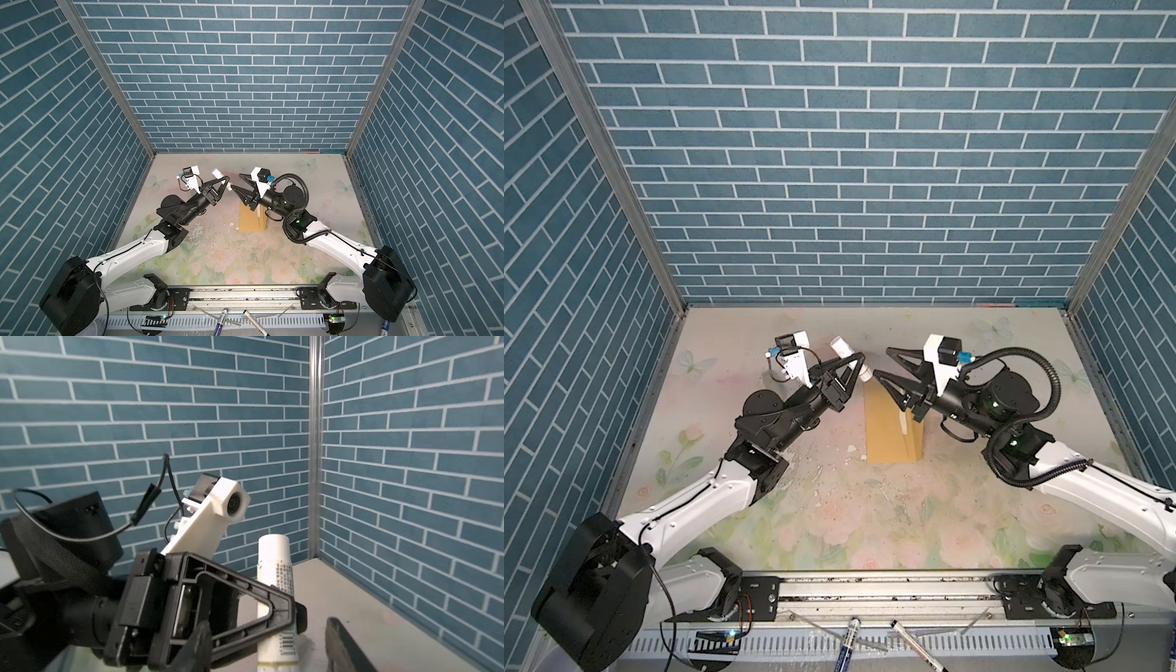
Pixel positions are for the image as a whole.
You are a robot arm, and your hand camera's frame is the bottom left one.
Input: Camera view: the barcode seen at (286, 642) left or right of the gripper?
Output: right
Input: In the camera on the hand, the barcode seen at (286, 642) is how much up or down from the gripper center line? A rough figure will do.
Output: 0.05 meters down
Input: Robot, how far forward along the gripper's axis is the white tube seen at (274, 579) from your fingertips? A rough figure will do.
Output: about 0.05 meters
